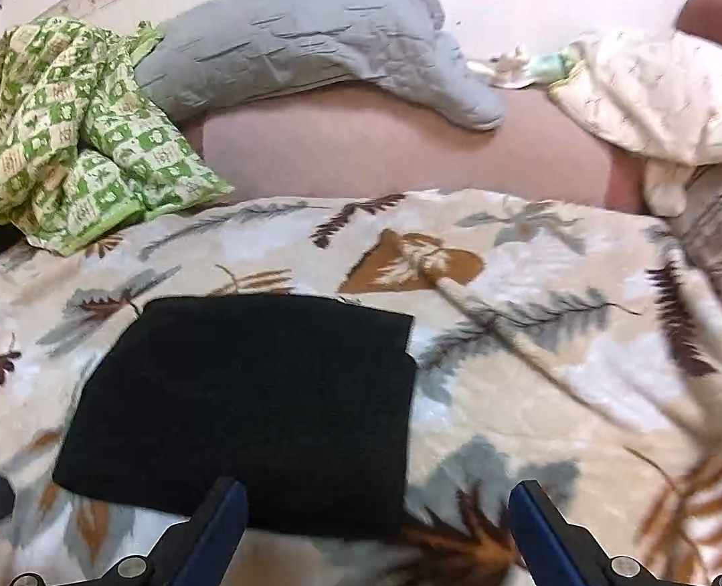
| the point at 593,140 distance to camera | 51.7 centimetres |
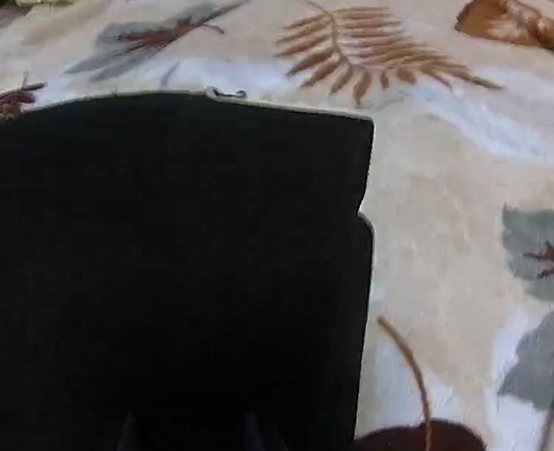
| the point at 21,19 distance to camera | 49.0 centimetres |
